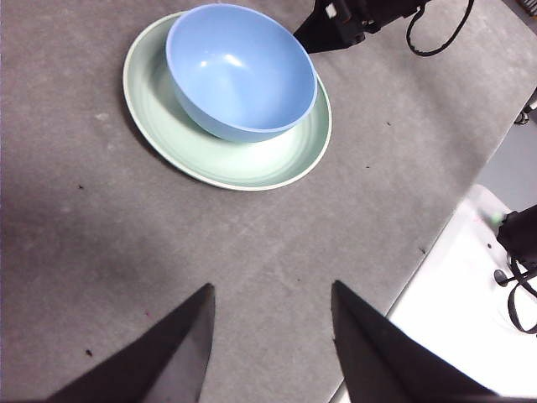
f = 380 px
> fingertips—the green plate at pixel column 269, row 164 distance? Round it.
26cm.
> fingertips—the blue bowl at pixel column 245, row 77 distance? Round it.
32cm.
